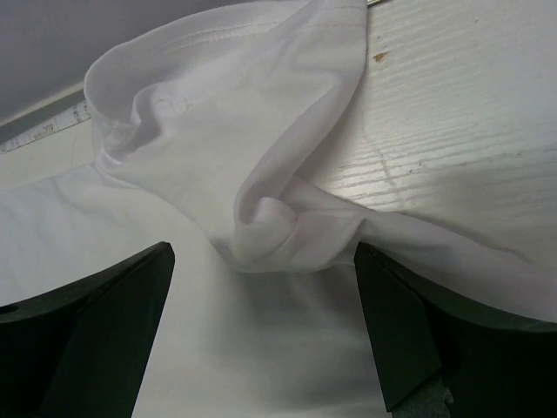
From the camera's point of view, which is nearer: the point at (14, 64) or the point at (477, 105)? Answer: point at (477, 105)
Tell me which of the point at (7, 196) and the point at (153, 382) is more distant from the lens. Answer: point at (7, 196)
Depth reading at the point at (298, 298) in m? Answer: 0.165
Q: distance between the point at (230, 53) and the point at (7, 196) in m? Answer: 0.223
